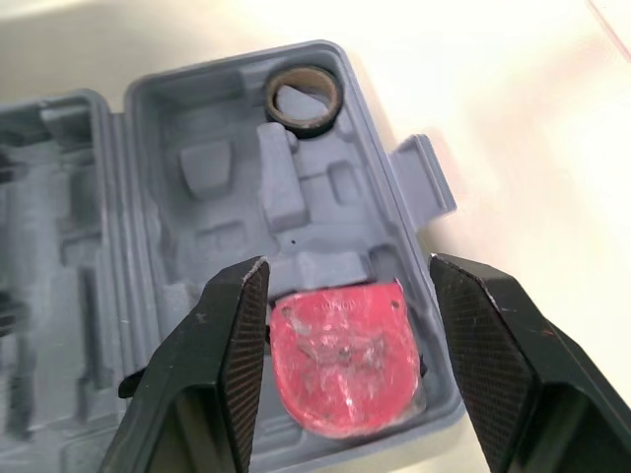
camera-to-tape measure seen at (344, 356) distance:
0.153 m
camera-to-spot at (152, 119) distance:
0.203 m
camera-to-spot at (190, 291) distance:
0.171 m
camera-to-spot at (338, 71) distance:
0.208 m
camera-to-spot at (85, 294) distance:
0.170 m
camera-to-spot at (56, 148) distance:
0.201 m
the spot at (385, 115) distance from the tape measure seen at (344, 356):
0.131 m
